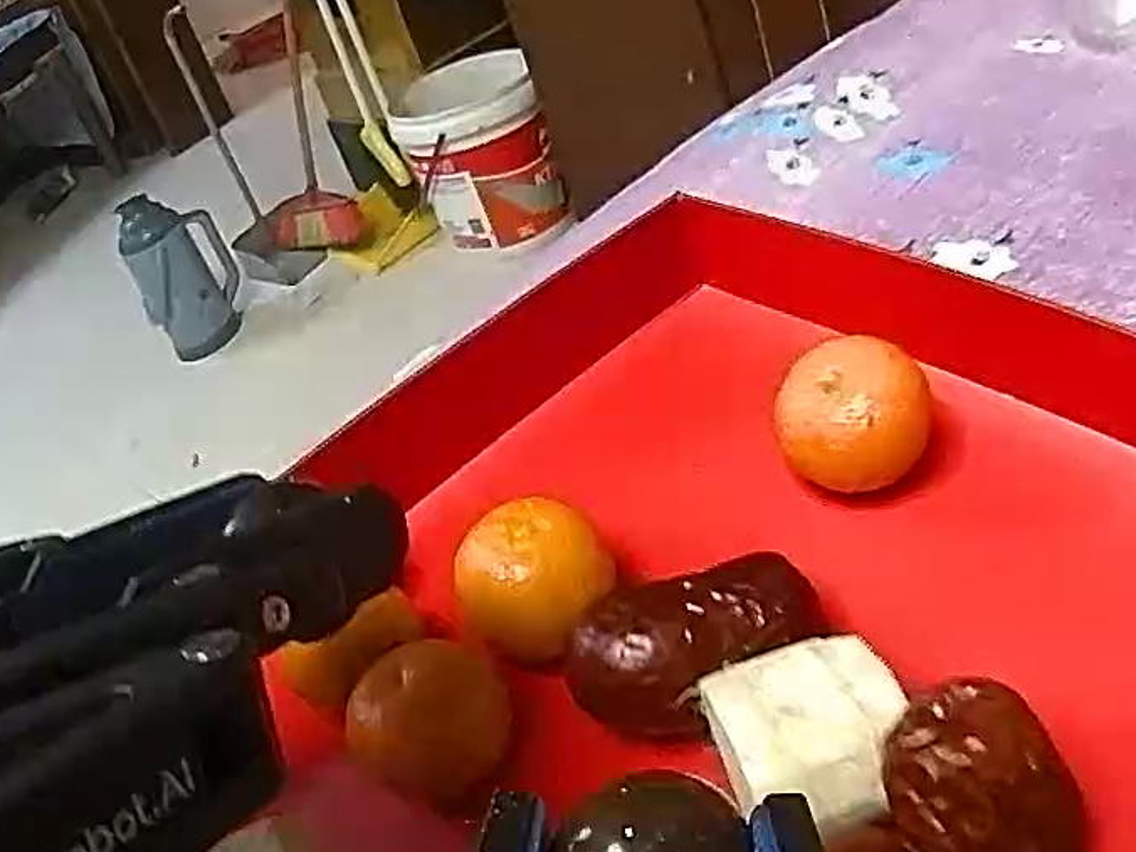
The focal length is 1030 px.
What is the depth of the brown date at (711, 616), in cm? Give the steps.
Actual size ≈ 4.9 cm
Endpoints: (592, 714), (784, 558)
Size in pixels = sqrt((784 - 592)^2 + (714 - 558)^2) = 247 px
Depth = focal length * actual size / size in pixels = 1030 * 4.9 / 247 = 20.4 cm
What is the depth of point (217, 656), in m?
0.10
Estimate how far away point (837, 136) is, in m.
0.37
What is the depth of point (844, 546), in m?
0.23
